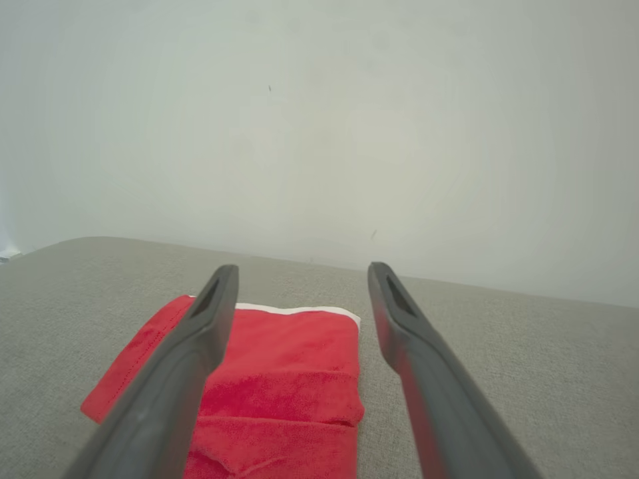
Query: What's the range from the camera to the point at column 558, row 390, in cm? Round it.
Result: 25 cm
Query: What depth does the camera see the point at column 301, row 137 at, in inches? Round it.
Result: 23 in
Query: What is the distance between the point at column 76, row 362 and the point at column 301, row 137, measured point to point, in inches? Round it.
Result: 18 in
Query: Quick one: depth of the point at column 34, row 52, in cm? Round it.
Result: 72 cm
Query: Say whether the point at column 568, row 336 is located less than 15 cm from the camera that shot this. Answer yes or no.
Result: no
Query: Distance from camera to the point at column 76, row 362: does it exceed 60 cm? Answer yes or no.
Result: no
